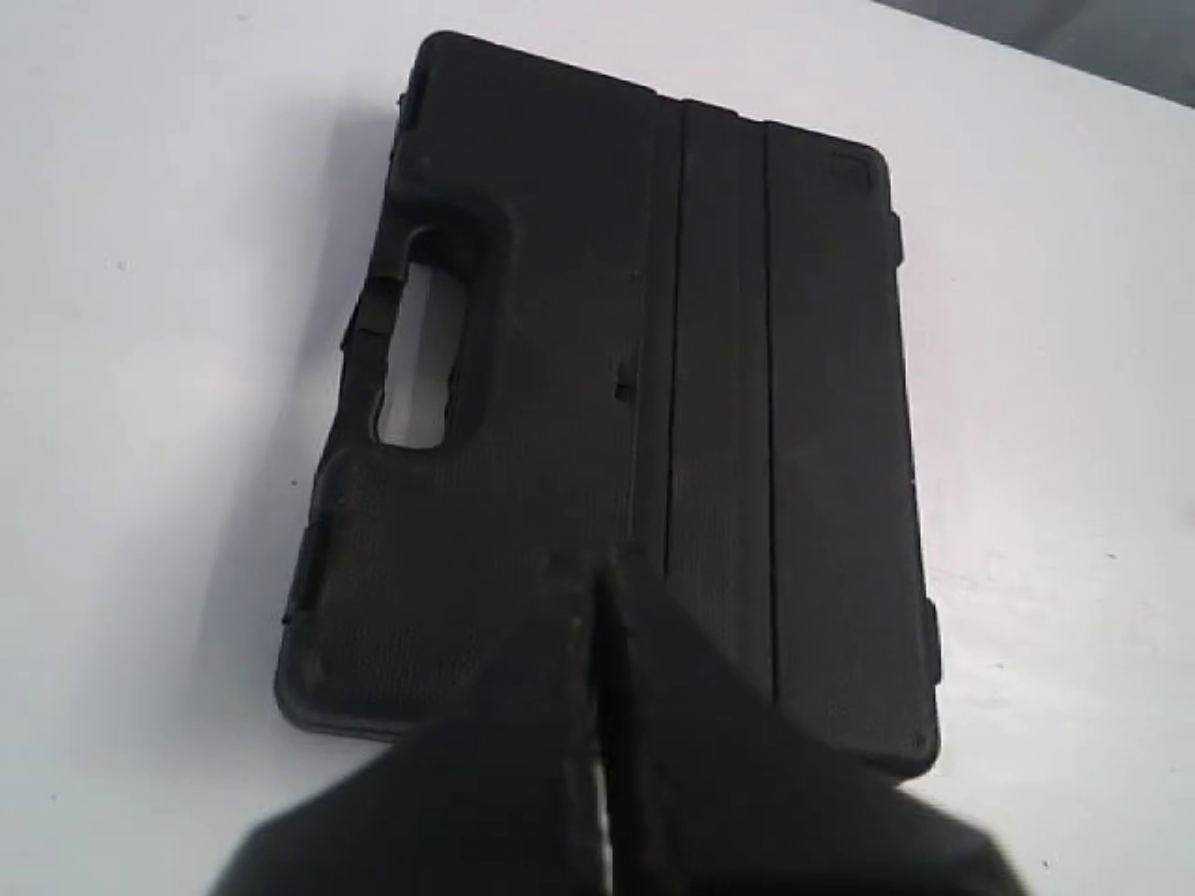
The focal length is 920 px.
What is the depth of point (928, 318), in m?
0.459
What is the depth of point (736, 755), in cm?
7.0
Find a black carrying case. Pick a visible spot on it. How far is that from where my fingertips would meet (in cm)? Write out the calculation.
Where the fingertips would meet: at (607, 651), depth ≈ 12.0 cm
Black carrying case: at (678, 374), depth ≈ 33.8 cm
Forward = object depth - fingertip depth = 33.8 - 12.0 = 21.8 cm
Right of the fingertips ≈ 2.9 cm
Down from the fingertips ≈ -4.4 cm
Straight-line distance = sqrt(forward^2 + right^2 + down^2) = sqrt(21.8^2 + 2.9^2 + (-4.4)^2) = 22.4 cm
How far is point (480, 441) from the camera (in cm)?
30.4
